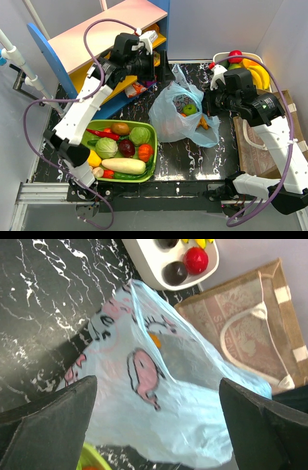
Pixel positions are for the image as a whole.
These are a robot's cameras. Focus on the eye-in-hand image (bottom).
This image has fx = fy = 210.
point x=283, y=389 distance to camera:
48.5 centimetres
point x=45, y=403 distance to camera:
9.4 centimetres
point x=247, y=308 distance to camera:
47.0 centimetres
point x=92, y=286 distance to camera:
48.2 centimetres
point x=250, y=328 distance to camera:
49.3 centimetres
